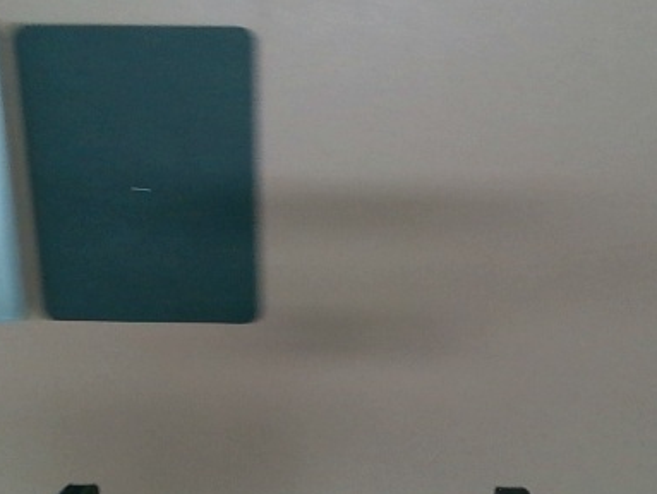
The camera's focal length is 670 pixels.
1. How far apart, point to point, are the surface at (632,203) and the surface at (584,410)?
165 mm
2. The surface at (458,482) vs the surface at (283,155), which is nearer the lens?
The surface at (283,155)
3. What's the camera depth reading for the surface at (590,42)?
436 mm
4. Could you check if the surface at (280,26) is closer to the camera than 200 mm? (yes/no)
No
